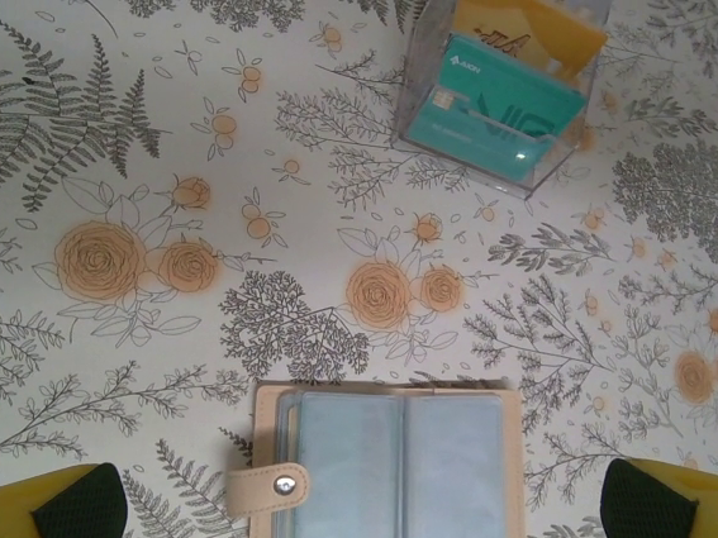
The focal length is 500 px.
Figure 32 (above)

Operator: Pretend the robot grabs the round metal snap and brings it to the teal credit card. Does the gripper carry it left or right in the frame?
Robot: right
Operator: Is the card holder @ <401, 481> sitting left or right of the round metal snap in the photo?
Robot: right
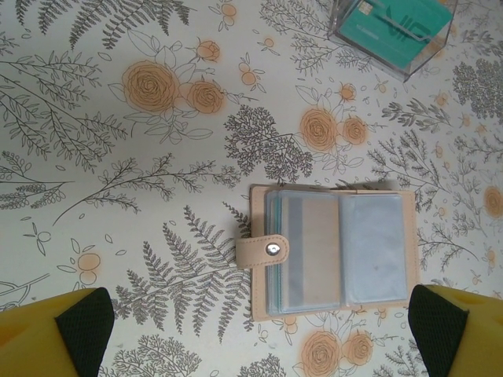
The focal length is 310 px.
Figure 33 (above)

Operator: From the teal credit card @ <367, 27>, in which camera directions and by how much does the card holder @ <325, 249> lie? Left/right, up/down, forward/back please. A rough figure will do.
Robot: left: 2 inches / down: 8 inches / back: 1 inch
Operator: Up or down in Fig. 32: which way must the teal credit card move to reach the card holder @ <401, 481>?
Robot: down
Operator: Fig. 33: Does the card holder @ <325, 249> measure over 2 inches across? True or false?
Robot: true
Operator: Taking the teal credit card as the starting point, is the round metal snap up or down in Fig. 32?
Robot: down
